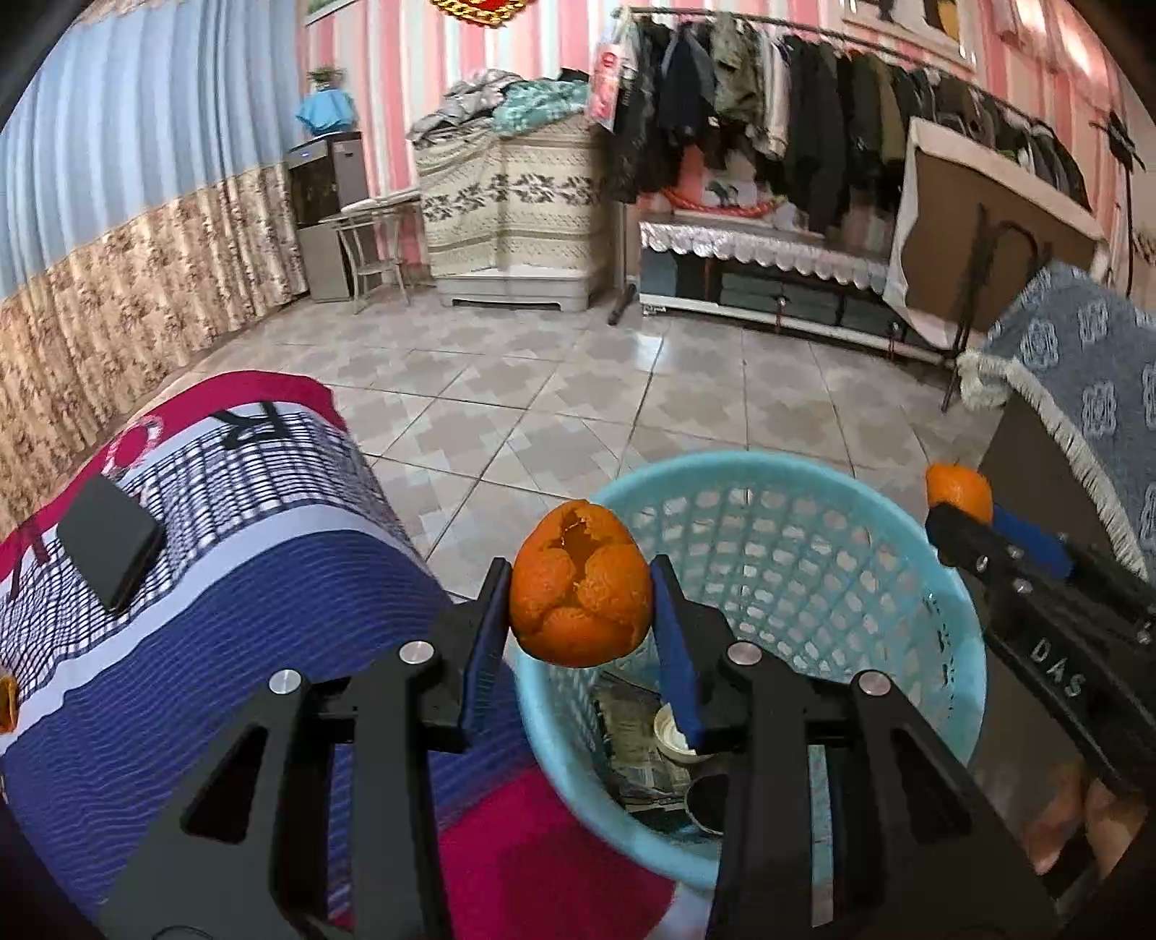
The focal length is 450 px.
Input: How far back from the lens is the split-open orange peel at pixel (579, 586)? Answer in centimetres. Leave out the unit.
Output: 9.9
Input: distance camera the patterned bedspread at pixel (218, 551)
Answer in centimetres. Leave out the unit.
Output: 19.4
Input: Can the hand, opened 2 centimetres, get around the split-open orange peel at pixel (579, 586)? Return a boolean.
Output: false
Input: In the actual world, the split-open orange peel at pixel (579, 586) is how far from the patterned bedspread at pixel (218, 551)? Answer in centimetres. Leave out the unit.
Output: 23.2
